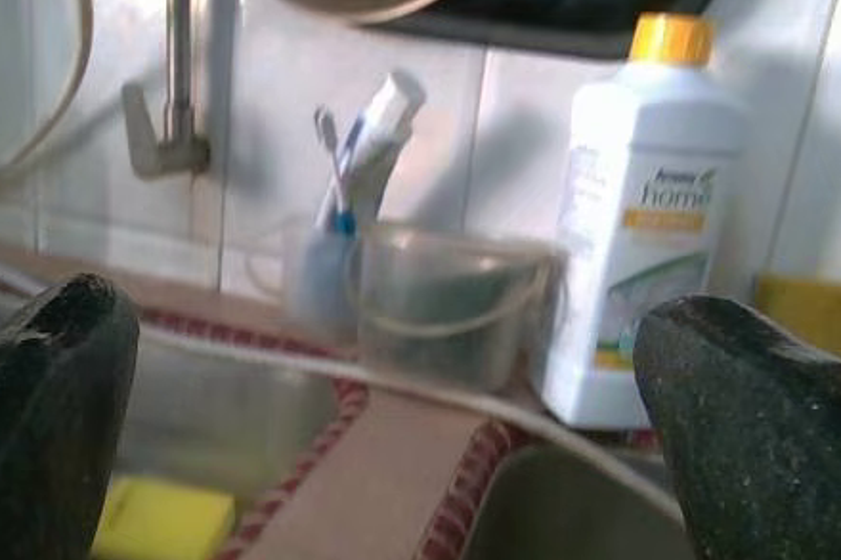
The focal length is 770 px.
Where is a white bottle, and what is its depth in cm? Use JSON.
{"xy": [646, 220], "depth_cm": 40.3}
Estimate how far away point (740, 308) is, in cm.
9.0
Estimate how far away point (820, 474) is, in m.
0.066
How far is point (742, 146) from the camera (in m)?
0.398
